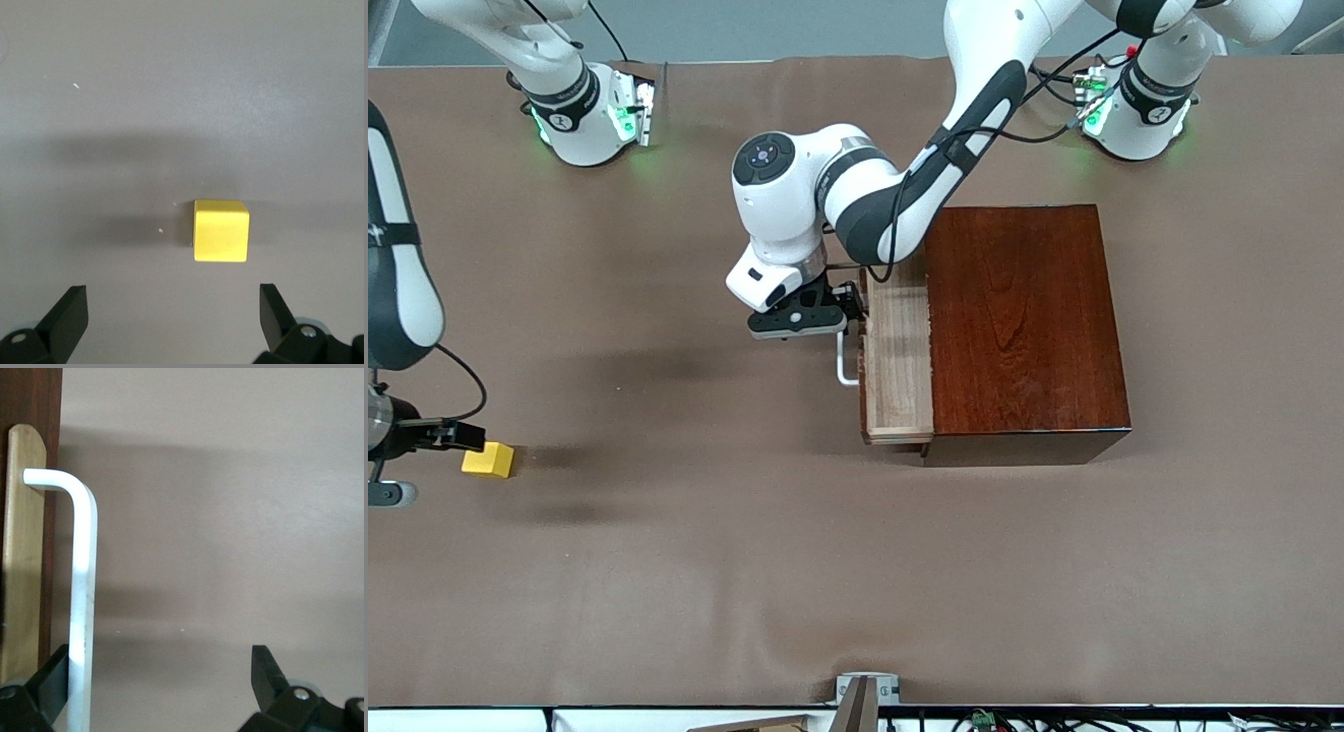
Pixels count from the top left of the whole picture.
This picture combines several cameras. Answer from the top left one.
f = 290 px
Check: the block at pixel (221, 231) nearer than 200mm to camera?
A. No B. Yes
A. No

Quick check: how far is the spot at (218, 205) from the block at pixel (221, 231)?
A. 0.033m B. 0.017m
A. 0.033m

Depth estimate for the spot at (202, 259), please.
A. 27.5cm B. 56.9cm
A. 27.5cm

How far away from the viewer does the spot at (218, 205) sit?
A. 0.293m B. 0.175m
A. 0.293m

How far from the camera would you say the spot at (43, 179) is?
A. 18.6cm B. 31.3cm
B. 31.3cm

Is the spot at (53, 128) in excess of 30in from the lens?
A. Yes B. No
B. No

